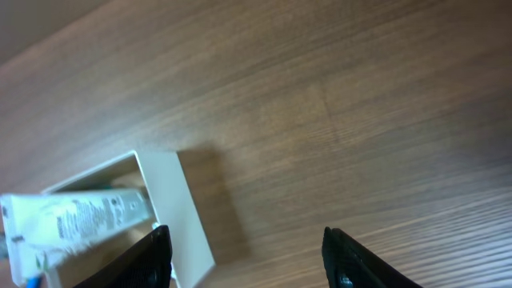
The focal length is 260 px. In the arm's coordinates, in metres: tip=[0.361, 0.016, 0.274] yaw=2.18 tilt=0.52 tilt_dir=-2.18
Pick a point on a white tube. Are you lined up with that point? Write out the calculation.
White tube: pixel (58, 223)
Going straight down, the gripper lands at: (292, 179)
Gap right in the image: about -0.199 m
Gap up in the image: about -0.030 m
Image right, in the arm's axes = (cos(yaw), sin(yaw)) = (cos(2.18), sin(2.18)) = (-0.572, 0.820)
Image up, in the arm's axes = (-sin(yaw), cos(yaw)) = (-0.820, -0.572)
Move = gap right * image right + gap up * image up = -0.199 * (-0.572, 0.820) + (-0.030) * (-0.820, -0.572) = (0.138, -0.146) m
Goal = tip + move = (0.361, 0.016) + (0.138, -0.146) = (0.499, -0.130) m
Length of the move = sqrt(0.138^2 + (-0.146)^2) = 0.201 m
Lined up (within 0.02 m)? 0.201 >= 0.02, so no
